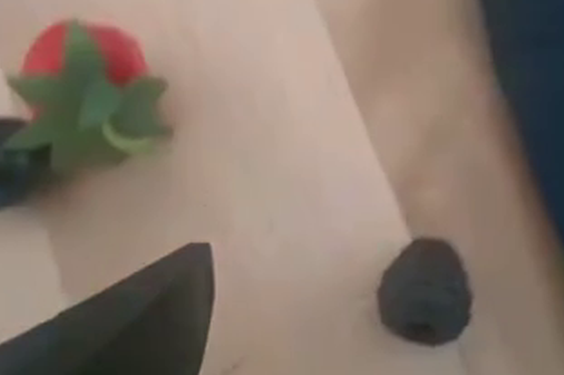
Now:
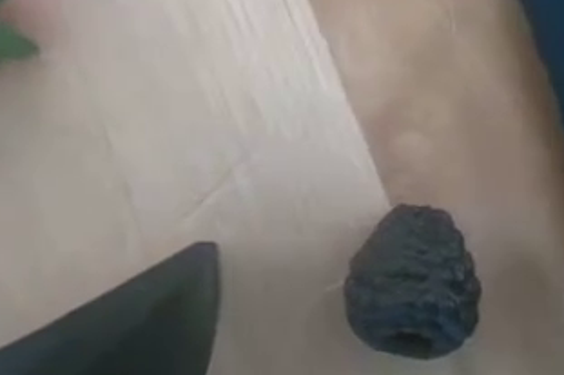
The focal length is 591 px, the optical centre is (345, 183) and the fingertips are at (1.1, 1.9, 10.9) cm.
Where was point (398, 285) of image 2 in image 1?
[412, 290]
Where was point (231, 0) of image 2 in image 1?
[299, 97]
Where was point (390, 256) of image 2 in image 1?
[409, 270]
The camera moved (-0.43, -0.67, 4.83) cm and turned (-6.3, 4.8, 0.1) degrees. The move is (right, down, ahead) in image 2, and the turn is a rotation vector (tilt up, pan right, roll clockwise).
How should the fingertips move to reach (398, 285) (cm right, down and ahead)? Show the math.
Match in image 1: (412, 290)
Lens distortion: small
Without the rotation = (412, 290) rotated by (6.3, -4.8, -0.1) degrees = (362, 223)
Shift in y = 223 - 285 = -62 px
Pixels from centre = 223 - 183 = 40 px
Depth = (focal length * move down - pixels from centre * move ahead) / shift = (591 * (-0.67) - 40 * 4.83) / (-62) = (-395.97 - 193.2) / (-62) = -589.17 / (-62) = 9.5 cm
Right of the camera = (x - centre x) * depth / focal length = (398 - 345) * 9.5 / 591 = 0.9 cm
Down from the camera = (y - centre y) * depth / focal length = (285 - 183) * 9.5 / 591 = 1.6 cm
Offset = (right, down, depth) - fingertips = (0.9, 1.6, 9.5) - (1.1, 1.9, 10.9) = (-0.2, -0.3, -1.4) cm
Is that point where the fingertips would close? yes
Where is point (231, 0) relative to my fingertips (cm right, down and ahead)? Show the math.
Match in image 1: (299, 97)
Lens distortion: small
Without the rotation = (299, 97) rotated by (6.3, -4.8, -0.1) degrees = (247, 28)
Shift in y = 28 - 0 = 28 px
Pixels from centre = 28 - 183 = -155 px
Depth = (focal length * move down - pixels from centre * move ahead) / shift = (591 * (-0.67) - (-155) * 4.83) / 28 = (-395.97 - (-748.65)) / 28 = 352.68 / 28 = 12.6 cm
Right of the camera = (x - centre x) * depth / focal length = (231 - 345) * 12.6 / 591 = -2.4 cm
Down from the camera = (y - centre y) * depth / focal length = (0 - 183) * 12.6 / 591 = -3.9 cm
Offset = (right, down, depth) - fingertips = (-2.4, -3.9, 12.6) - (1.1, 1.9, 10.9) = (-3.5, -5.8, 1.7) cm
Is that point where the fingertips would close? no
